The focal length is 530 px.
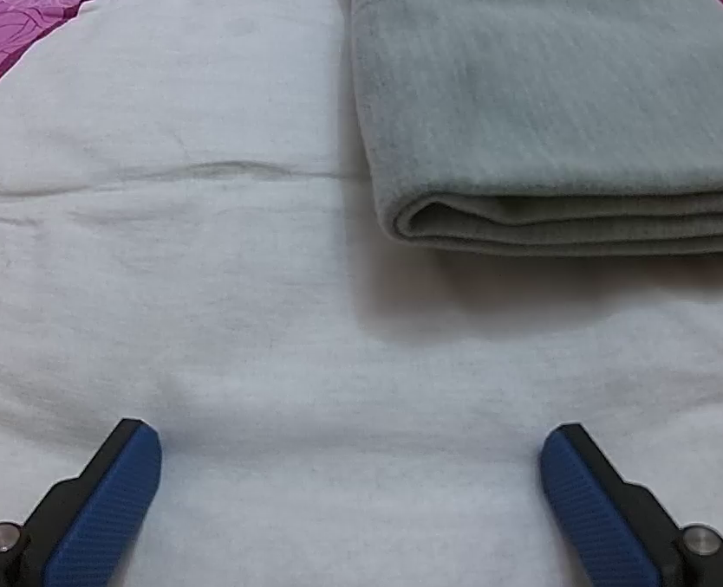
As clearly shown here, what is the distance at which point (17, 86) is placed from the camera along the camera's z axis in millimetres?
172

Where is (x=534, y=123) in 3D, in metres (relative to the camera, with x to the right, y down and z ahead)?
(0.040, -0.039, 0.112)

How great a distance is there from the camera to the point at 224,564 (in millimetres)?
87

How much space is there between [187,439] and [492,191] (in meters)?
0.079

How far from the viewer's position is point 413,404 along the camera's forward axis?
0.353 feet

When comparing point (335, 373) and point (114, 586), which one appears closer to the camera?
point (114, 586)

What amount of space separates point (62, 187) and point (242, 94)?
0.065 metres

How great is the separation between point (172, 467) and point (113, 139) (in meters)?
0.106

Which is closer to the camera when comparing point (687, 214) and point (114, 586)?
point (114, 586)

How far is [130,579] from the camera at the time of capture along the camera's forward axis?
8.4 cm

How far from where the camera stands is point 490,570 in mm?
88

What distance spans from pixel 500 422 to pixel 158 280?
8.5 centimetres

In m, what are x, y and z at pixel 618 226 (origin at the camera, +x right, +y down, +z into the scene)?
(0.060, -0.015, 0.112)

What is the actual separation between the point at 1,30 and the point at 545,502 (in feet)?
1.043

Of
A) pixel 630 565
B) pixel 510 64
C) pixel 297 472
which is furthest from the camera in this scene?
pixel 510 64

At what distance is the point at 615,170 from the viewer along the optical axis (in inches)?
4.16

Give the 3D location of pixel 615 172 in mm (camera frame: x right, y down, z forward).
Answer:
(56, -26, 105)

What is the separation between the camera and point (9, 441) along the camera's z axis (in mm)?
95

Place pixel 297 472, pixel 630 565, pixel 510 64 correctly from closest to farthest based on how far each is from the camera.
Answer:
pixel 630 565 → pixel 297 472 → pixel 510 64

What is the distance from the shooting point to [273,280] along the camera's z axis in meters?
0.123

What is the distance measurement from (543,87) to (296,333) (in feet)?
0.279

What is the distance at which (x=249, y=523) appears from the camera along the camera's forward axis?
92 millimetres
